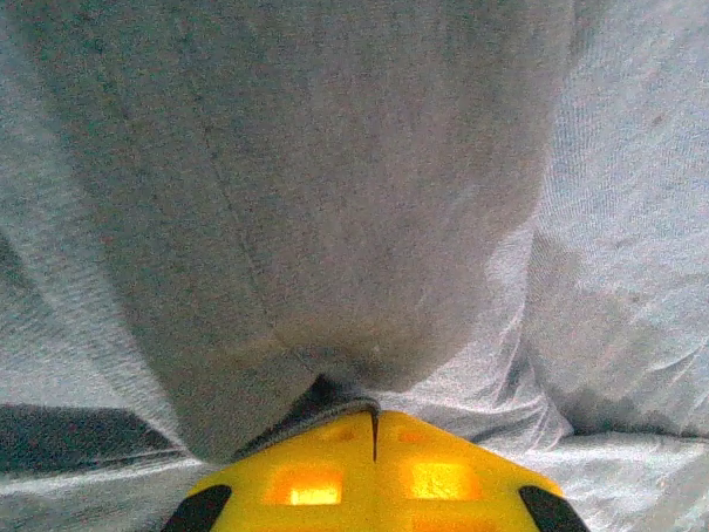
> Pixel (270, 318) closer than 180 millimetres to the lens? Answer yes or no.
Yes
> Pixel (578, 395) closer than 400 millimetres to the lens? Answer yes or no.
Yes
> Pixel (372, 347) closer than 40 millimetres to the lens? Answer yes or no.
No
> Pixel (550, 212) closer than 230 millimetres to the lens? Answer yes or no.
Yes
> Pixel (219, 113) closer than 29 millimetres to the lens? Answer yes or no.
No
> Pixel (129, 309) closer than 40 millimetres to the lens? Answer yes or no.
No
